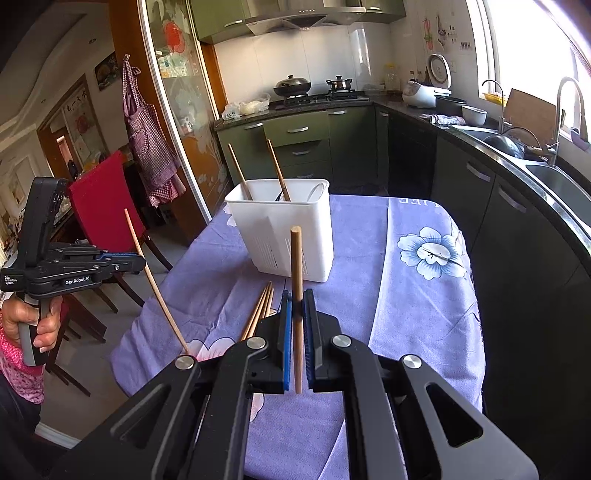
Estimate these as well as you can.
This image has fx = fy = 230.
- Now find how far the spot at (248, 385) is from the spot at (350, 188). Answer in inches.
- The distance is about 79.5 inches.
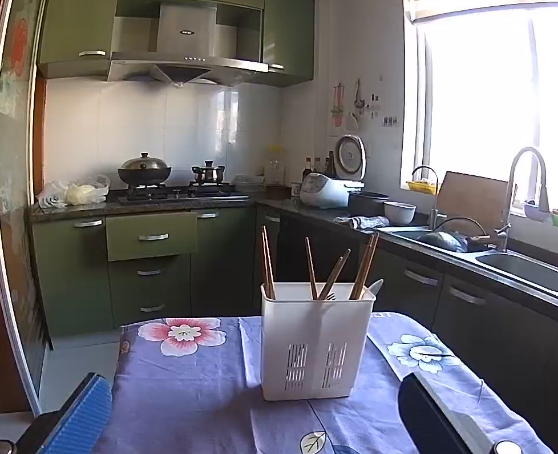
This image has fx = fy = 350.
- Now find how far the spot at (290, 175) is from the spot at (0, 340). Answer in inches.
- The distance is about 83.4 inches.
